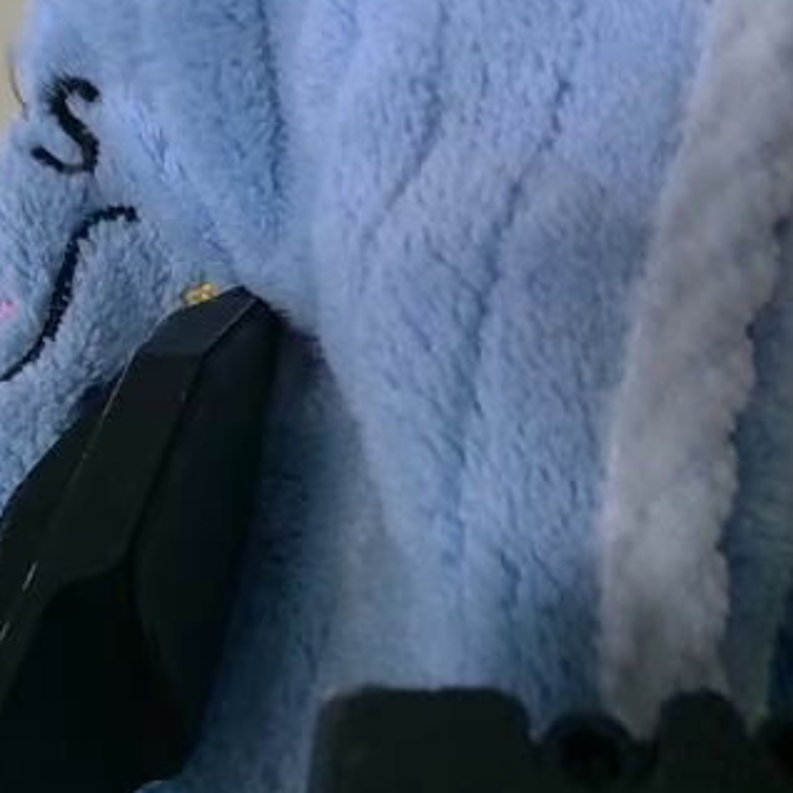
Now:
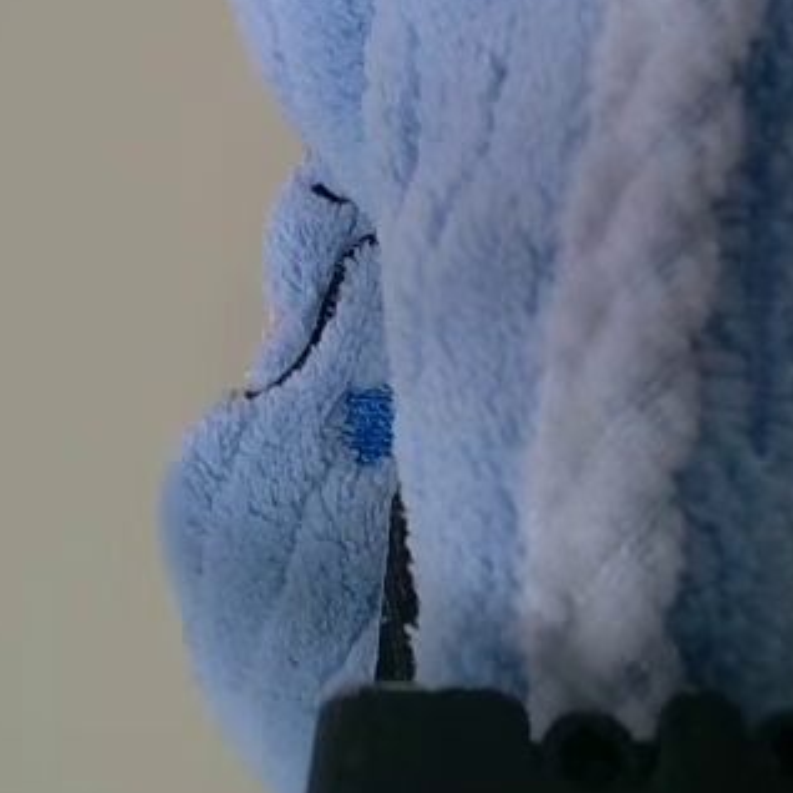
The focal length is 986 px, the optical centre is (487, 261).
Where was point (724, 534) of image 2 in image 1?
moved
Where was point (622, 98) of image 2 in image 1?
moved
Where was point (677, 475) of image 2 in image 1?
moved
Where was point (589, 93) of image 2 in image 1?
moved
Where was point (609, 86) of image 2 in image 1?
moved
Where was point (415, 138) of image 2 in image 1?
moved
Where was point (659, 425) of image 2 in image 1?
moved
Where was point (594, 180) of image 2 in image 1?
moved
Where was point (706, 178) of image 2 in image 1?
moved
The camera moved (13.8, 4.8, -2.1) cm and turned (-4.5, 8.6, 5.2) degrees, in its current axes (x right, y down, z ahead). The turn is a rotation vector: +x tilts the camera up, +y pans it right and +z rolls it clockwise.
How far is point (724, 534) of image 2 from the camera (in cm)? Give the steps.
Same point in image 1: it moved, so can't triangulate
Estimated depth: about 7.1 cm
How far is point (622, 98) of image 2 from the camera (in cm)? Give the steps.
Same point in image 1: it moved, so can't triangulate
Estimated depth: about 7.0 cm
